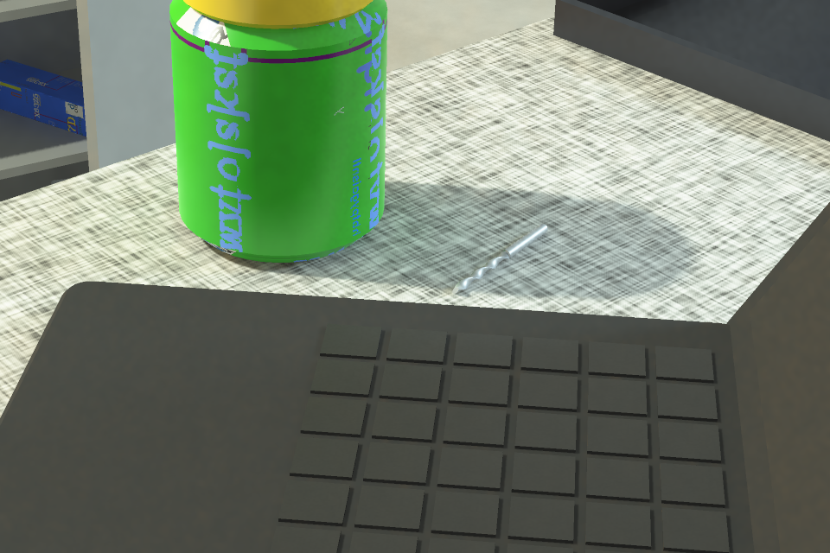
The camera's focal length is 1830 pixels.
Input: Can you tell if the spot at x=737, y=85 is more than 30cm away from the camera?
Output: Yes.
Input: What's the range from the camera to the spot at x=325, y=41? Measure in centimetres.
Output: 54.7cm.
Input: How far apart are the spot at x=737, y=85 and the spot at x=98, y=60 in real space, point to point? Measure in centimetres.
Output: 106.9cm.
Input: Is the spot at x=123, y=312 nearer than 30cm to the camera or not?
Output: No.
